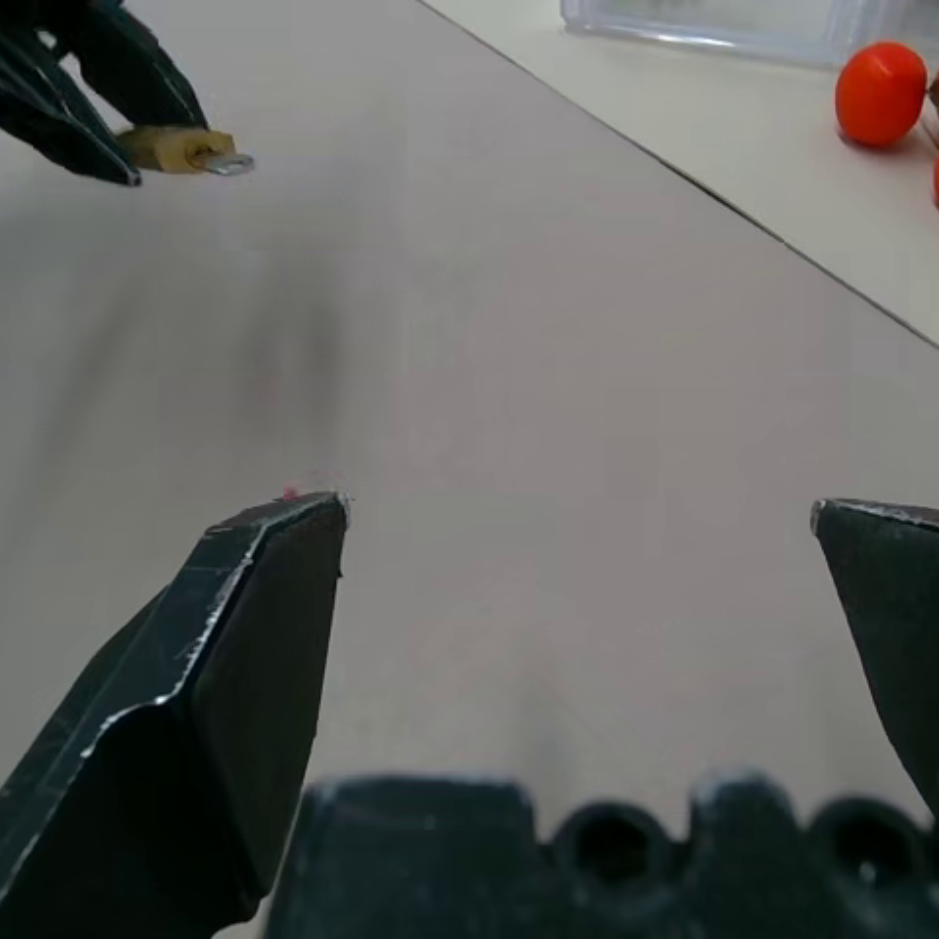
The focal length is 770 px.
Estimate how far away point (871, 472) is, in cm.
22.7
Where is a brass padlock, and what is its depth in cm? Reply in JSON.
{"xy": [157, 147], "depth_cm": 19.6}
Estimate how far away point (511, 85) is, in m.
0.379
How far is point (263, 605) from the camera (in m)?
0.070
